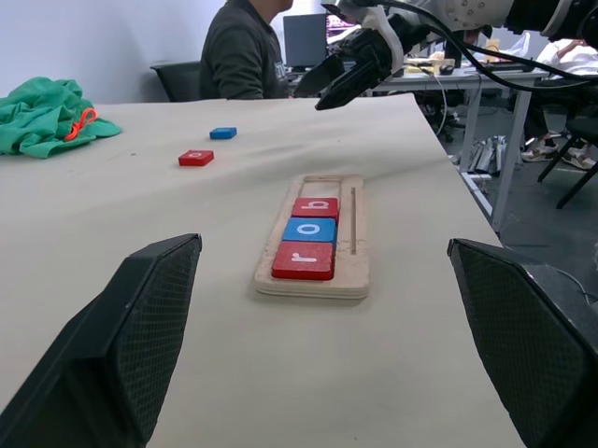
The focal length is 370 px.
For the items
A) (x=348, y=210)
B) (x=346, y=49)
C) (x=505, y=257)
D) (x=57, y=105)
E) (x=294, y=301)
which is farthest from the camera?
(x=57, y=105)

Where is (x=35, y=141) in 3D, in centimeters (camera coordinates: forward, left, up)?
(46.0, 33.3, 10.7)

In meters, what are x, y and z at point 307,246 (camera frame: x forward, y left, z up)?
(0.205, -0.005, -0.012)

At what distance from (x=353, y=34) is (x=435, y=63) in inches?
53.48

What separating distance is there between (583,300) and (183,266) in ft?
0.263

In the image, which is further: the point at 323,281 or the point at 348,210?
the point at 348,210

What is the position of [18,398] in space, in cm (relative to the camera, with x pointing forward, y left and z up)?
(5.3, 4.1, -2.5)

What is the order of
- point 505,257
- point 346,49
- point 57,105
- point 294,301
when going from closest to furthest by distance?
point 505,257 → point 294,301 → point 346,49 → point 57,105

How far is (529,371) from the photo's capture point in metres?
0.067

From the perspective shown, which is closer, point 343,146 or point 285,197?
point 285,197

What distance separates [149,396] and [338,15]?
1.259 feet

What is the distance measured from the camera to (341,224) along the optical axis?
23.9 cm

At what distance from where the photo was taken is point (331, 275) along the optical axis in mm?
184

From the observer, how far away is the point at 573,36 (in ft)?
1.094

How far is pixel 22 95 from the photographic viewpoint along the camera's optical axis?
1.684ft

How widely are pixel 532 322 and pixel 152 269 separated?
0.072 m

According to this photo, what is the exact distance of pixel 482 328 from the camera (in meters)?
0.084

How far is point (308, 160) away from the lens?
15.12 inches

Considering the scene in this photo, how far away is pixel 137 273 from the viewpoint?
2.77 inches

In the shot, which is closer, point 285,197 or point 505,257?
point 505,257

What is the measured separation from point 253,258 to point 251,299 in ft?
0.129

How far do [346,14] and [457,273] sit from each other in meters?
0.324

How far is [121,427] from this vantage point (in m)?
0.061
